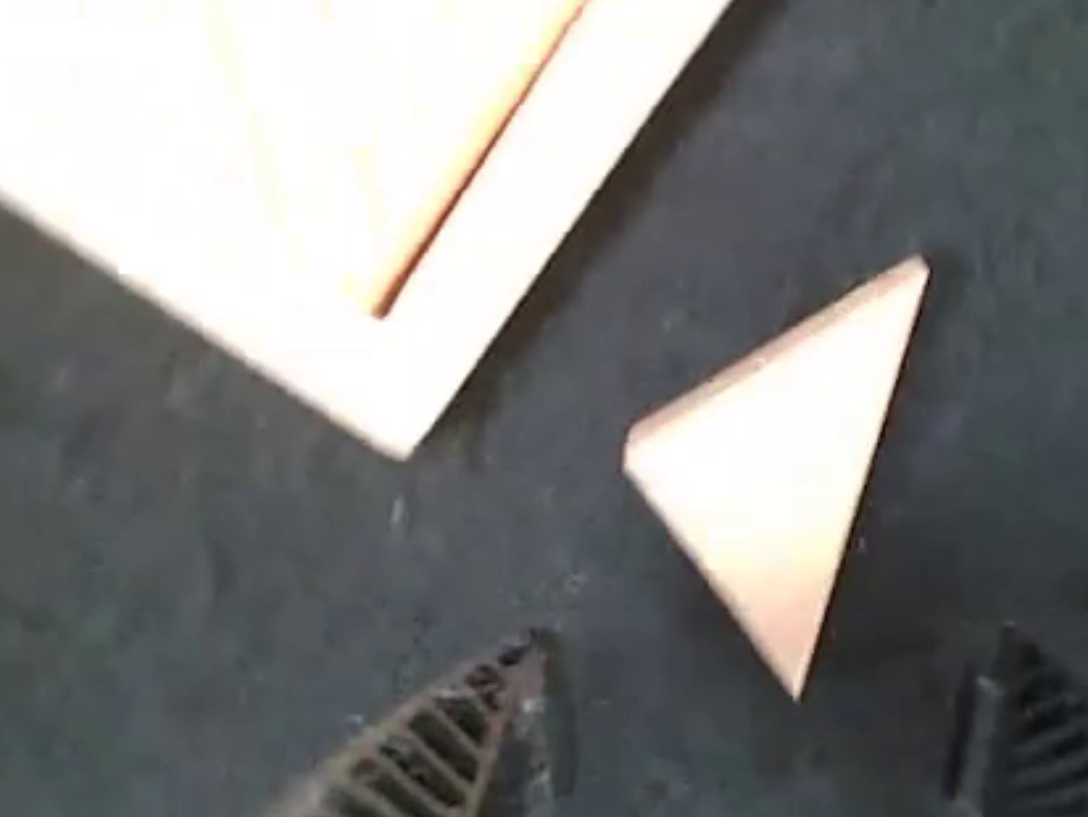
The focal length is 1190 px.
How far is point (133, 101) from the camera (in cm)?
12.2
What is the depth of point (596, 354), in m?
0.14
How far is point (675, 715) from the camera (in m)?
0.16
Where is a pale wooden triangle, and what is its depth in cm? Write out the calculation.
Location: (752, 467)
Edge pixels: (651, 415), (866, 480)
Apparent size = √((866 − 651)² + (480 − 415)²) = 225 px
Actual size ≈ 2.6 cm
Depth = focal length × actual size ÷ apparent size = 1190 × 2.6 ÷ 225 = 13.8 cm
